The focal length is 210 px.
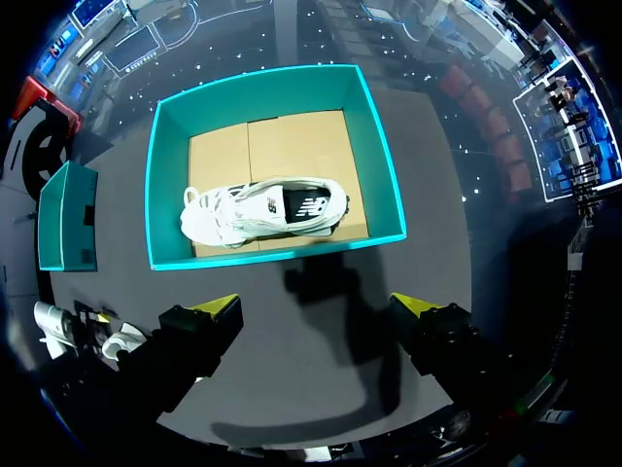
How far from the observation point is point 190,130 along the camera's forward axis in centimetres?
35.8

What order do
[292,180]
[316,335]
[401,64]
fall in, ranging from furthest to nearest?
[401,64] → [316,335] → [292,180]

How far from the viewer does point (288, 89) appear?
12.54 inches

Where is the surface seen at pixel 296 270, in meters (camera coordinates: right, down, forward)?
(-0.035, 0.087, 0.378)

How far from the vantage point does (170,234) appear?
0.945 feet

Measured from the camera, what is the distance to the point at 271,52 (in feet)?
1.387

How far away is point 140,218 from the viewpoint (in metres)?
0.361

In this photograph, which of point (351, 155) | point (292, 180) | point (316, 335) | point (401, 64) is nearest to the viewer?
point (292, 180)

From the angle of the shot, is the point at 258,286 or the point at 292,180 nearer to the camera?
the point at 292,180

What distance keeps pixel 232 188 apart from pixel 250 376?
0.394 m

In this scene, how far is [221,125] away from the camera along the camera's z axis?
1.226 ft

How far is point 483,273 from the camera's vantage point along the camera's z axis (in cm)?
41.1

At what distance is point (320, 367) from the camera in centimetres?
36.1

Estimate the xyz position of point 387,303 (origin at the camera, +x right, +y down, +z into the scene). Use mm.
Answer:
(147, 162, 385)

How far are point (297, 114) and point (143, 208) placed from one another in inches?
16.65

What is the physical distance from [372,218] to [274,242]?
18.5 cm

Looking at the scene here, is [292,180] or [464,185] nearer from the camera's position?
[292,180]

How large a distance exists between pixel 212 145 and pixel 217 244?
0.219 meters

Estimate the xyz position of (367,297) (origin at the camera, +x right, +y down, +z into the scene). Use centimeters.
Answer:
(10.4, 14.5, 38.3)

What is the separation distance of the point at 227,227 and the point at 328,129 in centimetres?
27.9

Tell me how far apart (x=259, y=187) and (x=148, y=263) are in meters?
0.347

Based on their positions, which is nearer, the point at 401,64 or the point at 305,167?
the point at 305,167

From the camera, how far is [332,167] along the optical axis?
0.396 meters
